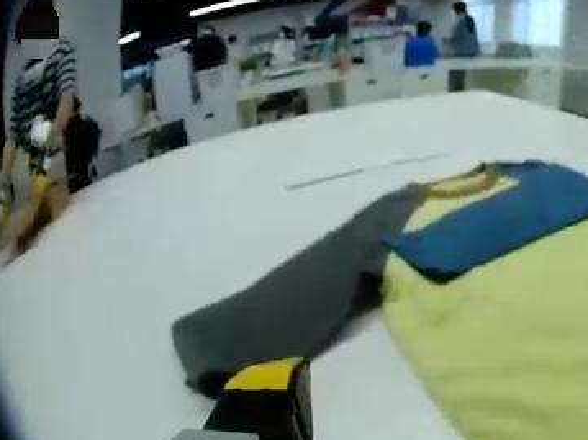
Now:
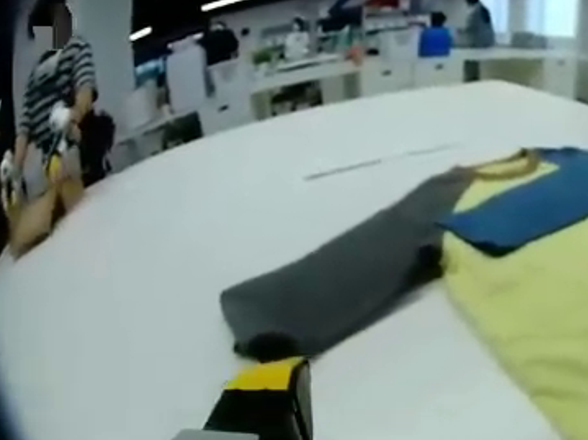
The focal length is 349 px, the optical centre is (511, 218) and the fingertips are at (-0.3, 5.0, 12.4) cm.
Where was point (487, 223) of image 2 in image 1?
[434, 245]
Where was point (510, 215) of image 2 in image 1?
[459, 236]
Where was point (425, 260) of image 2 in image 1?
[367, 287]
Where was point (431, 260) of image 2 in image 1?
[373, 287]
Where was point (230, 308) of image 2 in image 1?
[181, 339]
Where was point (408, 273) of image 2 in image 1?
[354, 299]
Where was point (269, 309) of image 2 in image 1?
[219, 341]
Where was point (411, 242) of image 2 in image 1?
[358, 266]
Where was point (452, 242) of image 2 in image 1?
[396, 267]
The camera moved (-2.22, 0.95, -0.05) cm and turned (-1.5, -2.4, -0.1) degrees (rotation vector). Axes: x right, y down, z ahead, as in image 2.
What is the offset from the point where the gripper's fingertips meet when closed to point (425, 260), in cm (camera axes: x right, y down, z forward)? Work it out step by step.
In image 1: (367, 287)
Lens distortion: too large to triangulate
Depth ≈ 28.4 cm
Right of the camera ≈ -7.2 cm
Down from the camera ≈ 3.5 cm
From the fingertips = (right, down, depth) - fingertips = (-7.2, 3.5, 28.4) - (-0.3, 5.0, 12.4) = (-6.9, -1.5, 16.0) cm
Between the fingers? no
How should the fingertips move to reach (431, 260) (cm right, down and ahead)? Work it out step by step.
In image 1: (373, 287)
Lens distortion: too large to triangulate
Depth ≈ 28.8 cm
Right of the camera ≈ -6.7 cm
Down from the camera ≈ 3.6 cm
From the fingertips = (right, down, depth) - fingertips = (-6.7, 3.6, 28.8) - (-0.3, 5.0, 12.4) = (-6.4, -1.4, 16.4) cm
Between the fingers? no
